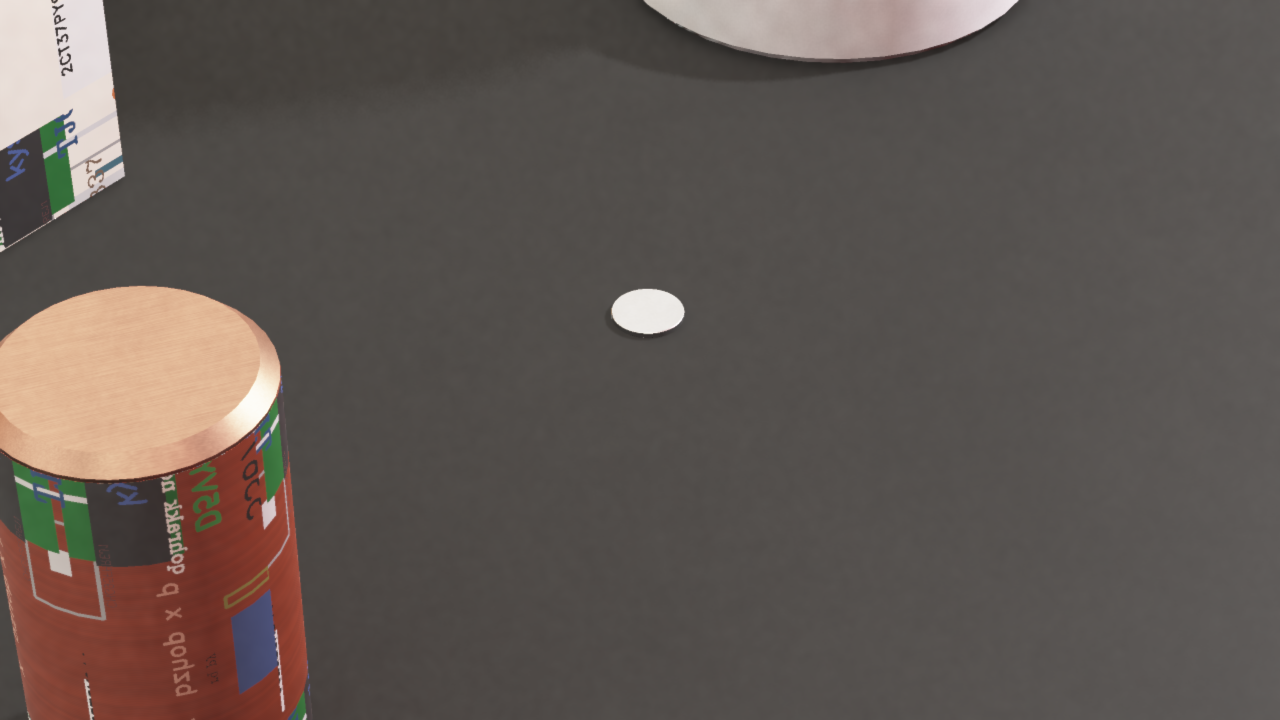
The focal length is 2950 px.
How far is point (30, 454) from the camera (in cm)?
61.9
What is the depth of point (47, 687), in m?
0.664
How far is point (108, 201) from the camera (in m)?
0.898
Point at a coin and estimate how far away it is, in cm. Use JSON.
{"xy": [647, 313], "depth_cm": 85.2}
